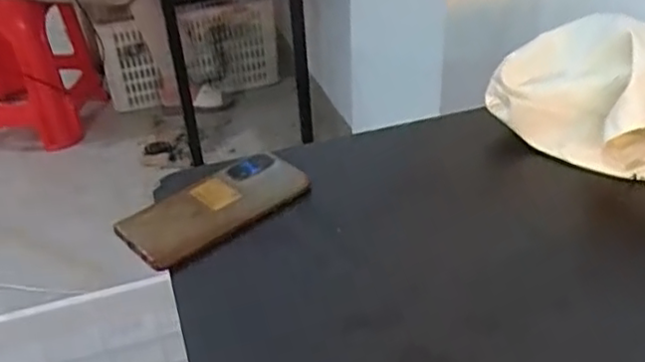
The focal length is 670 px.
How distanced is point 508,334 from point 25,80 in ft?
5.80

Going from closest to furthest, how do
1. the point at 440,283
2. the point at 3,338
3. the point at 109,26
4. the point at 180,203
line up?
the point at 440,283 → the point at 180,203 → the point at 3,338 → the point at 109,26

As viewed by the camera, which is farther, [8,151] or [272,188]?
[8,151]

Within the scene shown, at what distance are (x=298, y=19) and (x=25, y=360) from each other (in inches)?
49.85

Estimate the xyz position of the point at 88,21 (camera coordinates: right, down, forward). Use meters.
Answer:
(-0.703, -0.479, 2.003)

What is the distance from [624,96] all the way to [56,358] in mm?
999

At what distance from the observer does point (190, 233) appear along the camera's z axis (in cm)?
56.1

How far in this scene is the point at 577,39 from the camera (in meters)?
0.67

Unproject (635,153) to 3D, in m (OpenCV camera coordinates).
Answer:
(0.280, -0.024, 0.597)

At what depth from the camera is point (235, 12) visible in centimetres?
204.9

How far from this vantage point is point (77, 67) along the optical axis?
7.403 ft

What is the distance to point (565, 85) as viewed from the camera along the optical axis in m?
0.62

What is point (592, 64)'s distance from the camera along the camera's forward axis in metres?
0.64

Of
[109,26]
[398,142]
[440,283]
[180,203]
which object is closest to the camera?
[440,283]

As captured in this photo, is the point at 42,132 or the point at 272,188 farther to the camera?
the point at 42,132

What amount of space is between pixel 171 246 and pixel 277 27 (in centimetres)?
165.3

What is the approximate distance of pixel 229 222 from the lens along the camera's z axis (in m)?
0.57

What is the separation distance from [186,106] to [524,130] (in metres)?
1.63

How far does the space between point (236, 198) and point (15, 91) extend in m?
1.65

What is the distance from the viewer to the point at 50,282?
5.343ft

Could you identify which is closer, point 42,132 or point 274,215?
point 274,215

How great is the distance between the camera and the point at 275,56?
224.1 centimetres

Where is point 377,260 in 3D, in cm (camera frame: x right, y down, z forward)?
(4.5, 6.5, 54.6)
